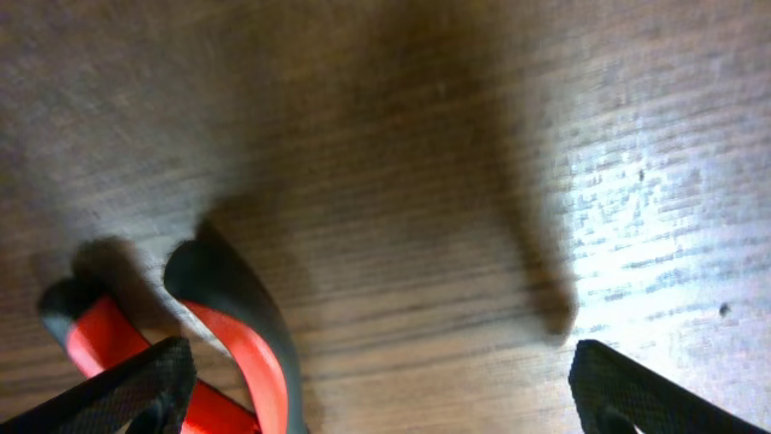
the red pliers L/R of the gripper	left
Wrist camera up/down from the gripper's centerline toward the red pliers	up
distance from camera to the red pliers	3.2 inches
